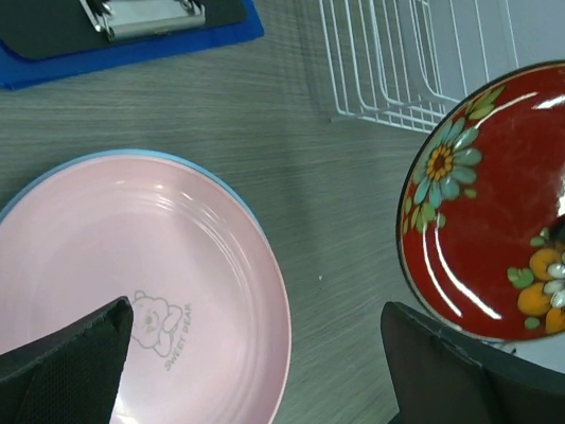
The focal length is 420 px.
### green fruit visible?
no

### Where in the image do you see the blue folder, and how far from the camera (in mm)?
(142, 48), 283 millimetres

